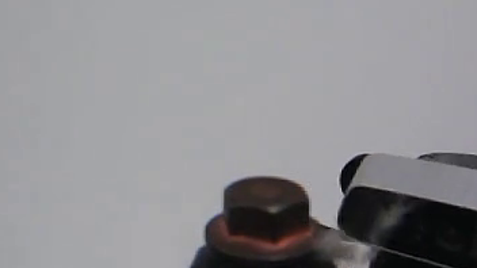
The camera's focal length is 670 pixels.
open gripper how much for the rusty brown hexagon-head bolt? Use cm.
Answer: 1.4 centimeters
